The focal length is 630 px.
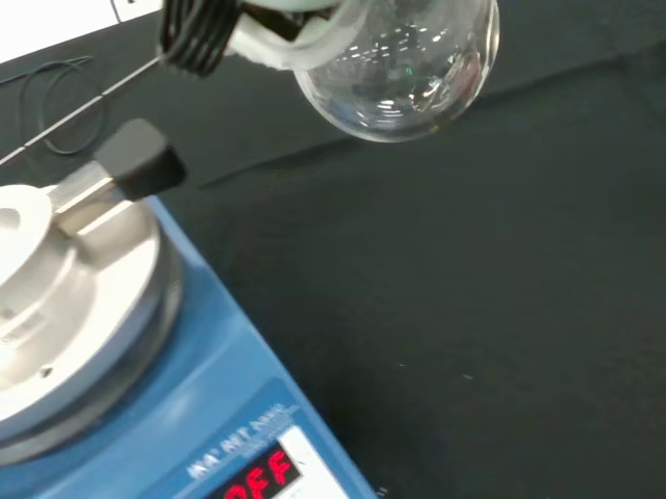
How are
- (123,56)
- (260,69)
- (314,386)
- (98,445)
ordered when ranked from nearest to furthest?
(98,445) < (314,386) < (260,69) < (123,56)

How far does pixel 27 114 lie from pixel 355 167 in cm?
37.8

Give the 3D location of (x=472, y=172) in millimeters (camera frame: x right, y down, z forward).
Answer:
(83, -48, 388)

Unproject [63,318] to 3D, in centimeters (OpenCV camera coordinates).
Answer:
(-11.3, 2.8, 26.7)

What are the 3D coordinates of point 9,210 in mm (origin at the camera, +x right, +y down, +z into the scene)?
(-144, -18, 284)

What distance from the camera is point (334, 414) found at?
303 millimetres

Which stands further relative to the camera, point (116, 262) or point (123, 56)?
point (123, 56)

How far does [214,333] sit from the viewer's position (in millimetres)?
280

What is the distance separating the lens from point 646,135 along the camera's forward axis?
1.204 feet

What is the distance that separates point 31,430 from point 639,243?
0.29m

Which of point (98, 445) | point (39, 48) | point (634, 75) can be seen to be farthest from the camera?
point (39, 48)

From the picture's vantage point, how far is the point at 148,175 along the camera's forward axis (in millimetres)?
282

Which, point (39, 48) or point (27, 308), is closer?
point (27, 308)

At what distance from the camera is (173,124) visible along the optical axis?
532 millimetres

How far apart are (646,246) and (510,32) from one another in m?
0.23

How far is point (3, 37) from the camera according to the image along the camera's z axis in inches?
29.53

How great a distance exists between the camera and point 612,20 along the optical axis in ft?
1.48

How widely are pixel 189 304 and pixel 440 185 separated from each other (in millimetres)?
173

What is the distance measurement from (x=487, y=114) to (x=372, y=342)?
0.610 feet

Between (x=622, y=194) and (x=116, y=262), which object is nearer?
(x=116, y=262)

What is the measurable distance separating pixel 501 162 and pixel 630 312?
0.419 feet

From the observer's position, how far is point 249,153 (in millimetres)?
472

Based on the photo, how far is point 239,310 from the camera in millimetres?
286
